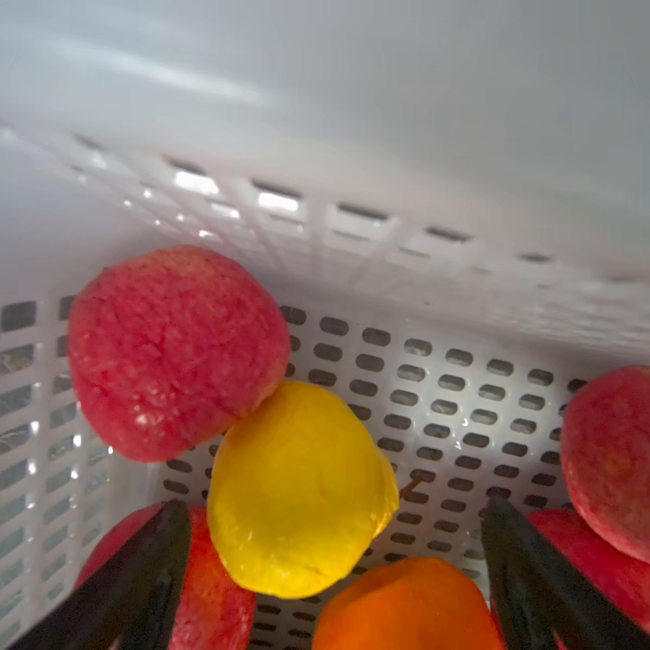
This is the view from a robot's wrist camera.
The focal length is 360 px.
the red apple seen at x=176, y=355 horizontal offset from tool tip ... 3.4 centimetres left
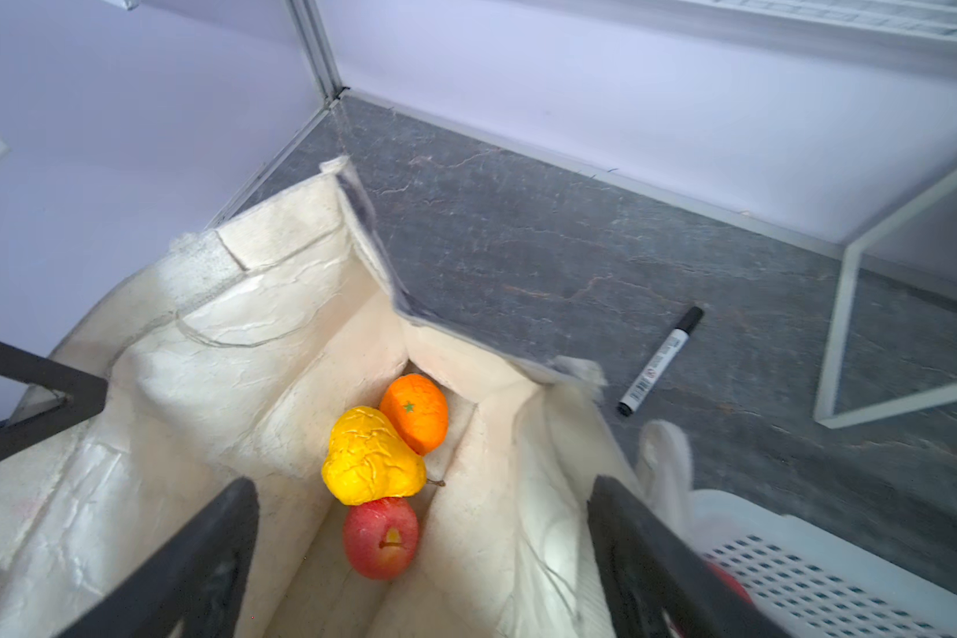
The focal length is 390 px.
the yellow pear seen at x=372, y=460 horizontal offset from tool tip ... 3.6 centimetres left
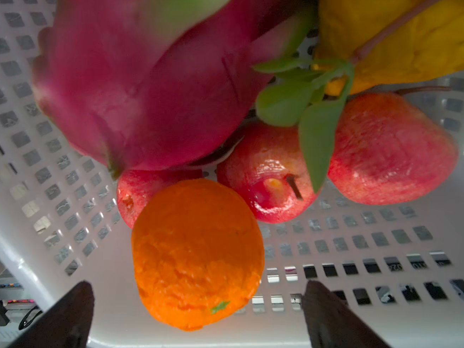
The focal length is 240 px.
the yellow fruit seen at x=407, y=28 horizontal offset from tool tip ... 6.8 centimetres right
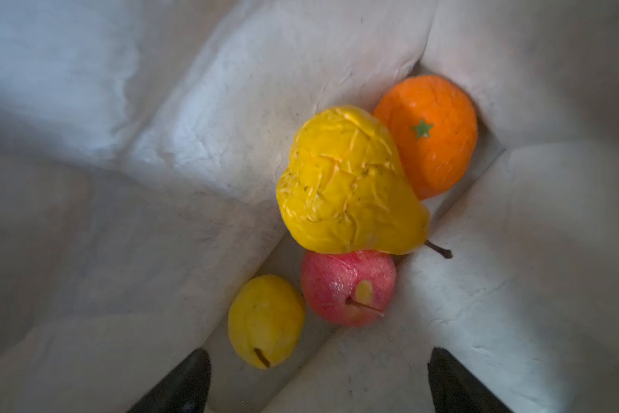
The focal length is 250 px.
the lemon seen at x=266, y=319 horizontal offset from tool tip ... 3.2 centimetres left
